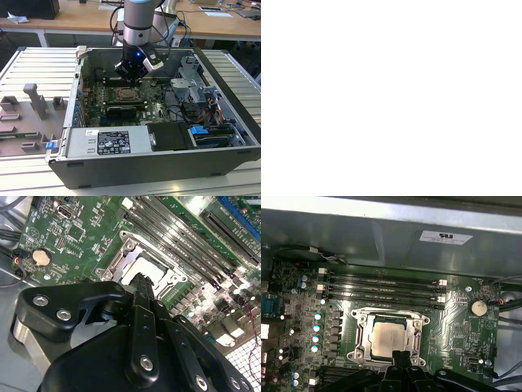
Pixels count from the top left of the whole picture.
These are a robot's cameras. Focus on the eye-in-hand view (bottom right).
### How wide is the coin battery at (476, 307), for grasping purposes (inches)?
1 in

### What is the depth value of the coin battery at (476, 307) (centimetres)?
21 cm

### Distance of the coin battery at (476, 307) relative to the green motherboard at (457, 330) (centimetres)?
4 cm

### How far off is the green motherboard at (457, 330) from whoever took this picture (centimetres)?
21 cm

